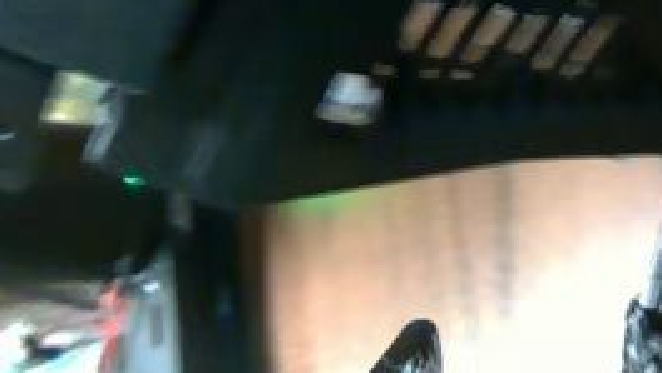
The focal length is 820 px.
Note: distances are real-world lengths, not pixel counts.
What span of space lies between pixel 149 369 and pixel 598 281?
19.2 centimetres

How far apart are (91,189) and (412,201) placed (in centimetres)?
13.3

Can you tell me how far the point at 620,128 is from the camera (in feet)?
0.356

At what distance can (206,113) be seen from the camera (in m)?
0.086

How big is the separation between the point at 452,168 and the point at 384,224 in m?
0.149

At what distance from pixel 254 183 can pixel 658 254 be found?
0.340 feet

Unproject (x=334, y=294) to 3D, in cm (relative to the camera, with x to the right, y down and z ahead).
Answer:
(0.3, 3.4, 27.3)

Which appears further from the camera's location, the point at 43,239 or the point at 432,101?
the point at 43,239

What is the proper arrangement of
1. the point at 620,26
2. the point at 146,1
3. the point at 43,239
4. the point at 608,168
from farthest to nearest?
the point at 43,239, the point at 608,168, the point at 620,26, the point at 146,1

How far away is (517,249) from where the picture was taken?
0.202 m

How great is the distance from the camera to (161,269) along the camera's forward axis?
321 mm

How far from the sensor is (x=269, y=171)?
94 millimetres

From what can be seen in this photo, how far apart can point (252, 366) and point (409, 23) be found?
252 millimetres

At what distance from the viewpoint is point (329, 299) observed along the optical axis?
0.276 metres

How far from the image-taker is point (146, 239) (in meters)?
0.328

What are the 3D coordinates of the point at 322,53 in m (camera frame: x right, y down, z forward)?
(-0.001, -0.013, 0.083)

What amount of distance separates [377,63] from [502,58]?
0.054ft

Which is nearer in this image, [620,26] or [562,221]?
[620,26]

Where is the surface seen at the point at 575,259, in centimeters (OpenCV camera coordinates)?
(5.7, 1.7, 18.4)

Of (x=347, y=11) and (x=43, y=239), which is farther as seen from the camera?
(x=43, y=239)

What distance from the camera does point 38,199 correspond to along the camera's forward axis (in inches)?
12.26

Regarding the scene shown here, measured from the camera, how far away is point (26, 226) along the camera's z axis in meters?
0.309

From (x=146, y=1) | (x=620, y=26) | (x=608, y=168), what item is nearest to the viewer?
(x=146, y=1)
